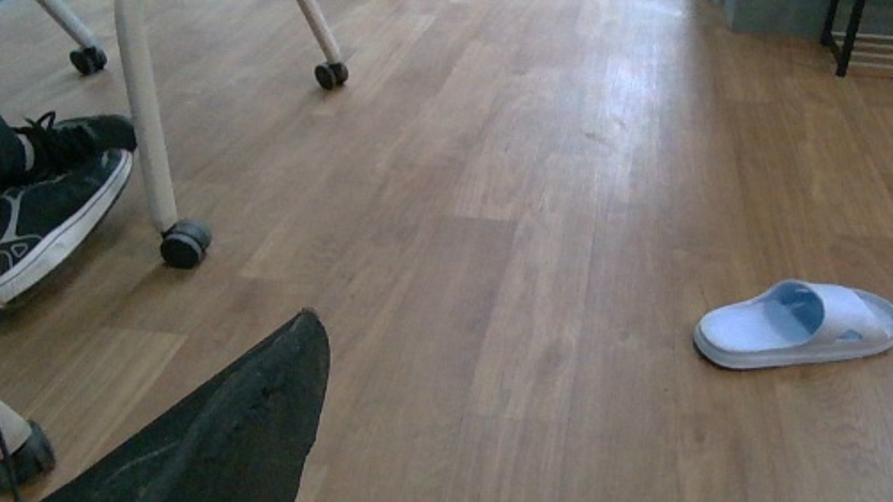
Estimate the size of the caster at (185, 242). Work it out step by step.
True size ≈ 6.3 cm
Endpoints: (185, 220), (185, 268)
Size in the image = 268 − 220 = 48 px
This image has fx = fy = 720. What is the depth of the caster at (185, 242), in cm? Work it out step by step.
Depth = focal length × true size / size in the image = 720 × 6.3 / 48 = 94.5 cm
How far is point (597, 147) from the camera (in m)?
1.203
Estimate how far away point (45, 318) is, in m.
0.840
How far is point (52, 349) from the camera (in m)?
0.796
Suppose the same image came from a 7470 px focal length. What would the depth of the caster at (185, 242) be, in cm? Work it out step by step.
Depth = focal length × true size / size in the image = 7470 × 6.3 / 48 = 980.4 cm
